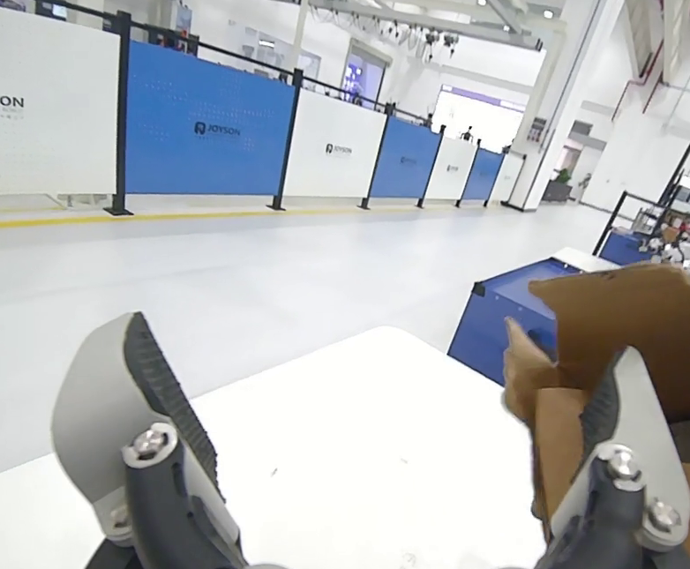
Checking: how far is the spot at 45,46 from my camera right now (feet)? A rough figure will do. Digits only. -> 7
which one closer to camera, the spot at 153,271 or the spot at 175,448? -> spot at 175,448
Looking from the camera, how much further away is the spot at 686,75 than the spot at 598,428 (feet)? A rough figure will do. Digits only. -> 21
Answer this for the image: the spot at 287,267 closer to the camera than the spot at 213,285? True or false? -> false
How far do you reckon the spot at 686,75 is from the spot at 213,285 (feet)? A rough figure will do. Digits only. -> 27
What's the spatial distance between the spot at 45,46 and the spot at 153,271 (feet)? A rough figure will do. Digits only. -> 4
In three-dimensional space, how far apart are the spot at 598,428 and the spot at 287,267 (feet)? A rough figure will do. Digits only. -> 9
